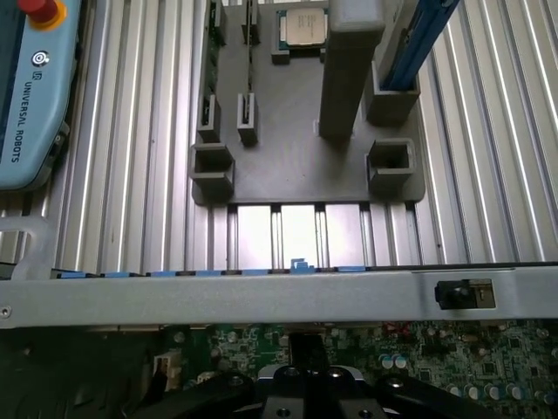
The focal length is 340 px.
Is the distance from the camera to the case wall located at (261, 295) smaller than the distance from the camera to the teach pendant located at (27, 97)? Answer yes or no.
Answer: yes
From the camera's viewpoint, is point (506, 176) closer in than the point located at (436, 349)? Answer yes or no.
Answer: no
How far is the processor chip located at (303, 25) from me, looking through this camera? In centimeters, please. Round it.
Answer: 34 centimeters
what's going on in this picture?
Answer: a wrist camera looks down at a ribbed metal table with a grey fixture holding computer parts, a metal case edge with green circuit boards below it, and part of a robot teach pendant at the left.
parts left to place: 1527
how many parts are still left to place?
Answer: 1527 parts
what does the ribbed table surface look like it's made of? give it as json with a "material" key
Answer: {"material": "metal"}
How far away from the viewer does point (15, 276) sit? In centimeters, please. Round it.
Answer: 15 centimeters
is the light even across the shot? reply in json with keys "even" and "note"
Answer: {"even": false, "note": "bright glare in the middle, darker along the bottom"}
